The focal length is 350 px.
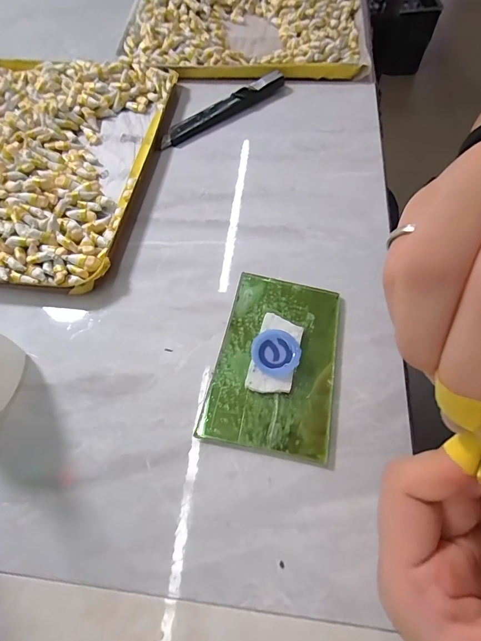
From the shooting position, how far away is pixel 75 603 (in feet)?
0.518

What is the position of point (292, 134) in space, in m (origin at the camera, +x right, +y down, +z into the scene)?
(0.045, -0.158, 0.298)

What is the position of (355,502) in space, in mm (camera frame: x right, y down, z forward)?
(56, 90, 172)

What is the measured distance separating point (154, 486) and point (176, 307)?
0.342ft

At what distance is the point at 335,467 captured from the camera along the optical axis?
180mm

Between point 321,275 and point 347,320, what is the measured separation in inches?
1.42

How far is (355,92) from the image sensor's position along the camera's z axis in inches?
12.74

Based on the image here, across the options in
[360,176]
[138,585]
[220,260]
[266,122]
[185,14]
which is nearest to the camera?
[138,585]

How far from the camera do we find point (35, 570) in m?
0.164

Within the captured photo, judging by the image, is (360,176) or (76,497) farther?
(360,176)

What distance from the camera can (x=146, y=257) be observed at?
9.58 inches

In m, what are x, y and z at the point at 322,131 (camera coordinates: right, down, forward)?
(0.070, -0.160, 0.297)

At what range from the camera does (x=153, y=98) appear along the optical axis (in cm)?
31.2

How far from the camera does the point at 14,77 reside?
32.3 cm

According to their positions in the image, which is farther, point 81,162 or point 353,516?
point 81,162

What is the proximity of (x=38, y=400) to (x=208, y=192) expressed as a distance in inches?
7.24

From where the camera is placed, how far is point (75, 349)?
0.701ft

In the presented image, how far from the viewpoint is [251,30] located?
369 millimetres

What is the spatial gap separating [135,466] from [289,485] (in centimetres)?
8.0

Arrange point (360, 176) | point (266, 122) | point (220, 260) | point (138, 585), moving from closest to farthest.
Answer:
point (138, 585) < point (220, 260) < point (360, 176) < point (266, 122)

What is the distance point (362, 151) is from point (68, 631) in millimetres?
349

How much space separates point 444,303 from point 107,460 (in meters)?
0.174

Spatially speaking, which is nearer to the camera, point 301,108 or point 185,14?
point 301,108
